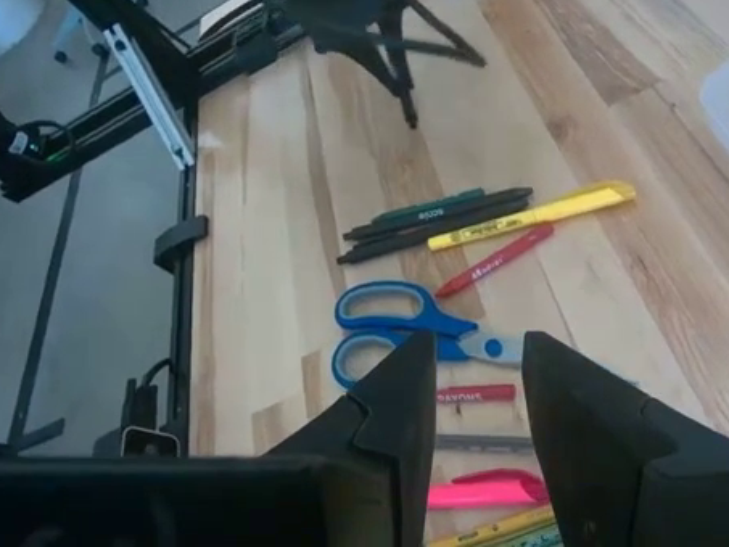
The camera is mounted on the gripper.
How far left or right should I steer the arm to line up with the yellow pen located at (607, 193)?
Right: 10.0cm
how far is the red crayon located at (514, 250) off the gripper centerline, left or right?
Right: 4.3cm
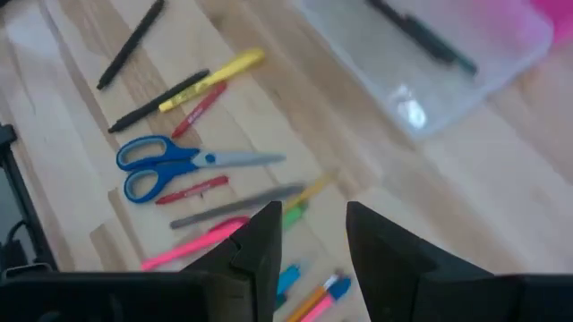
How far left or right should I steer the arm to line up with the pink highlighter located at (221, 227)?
Left: 7.7cm
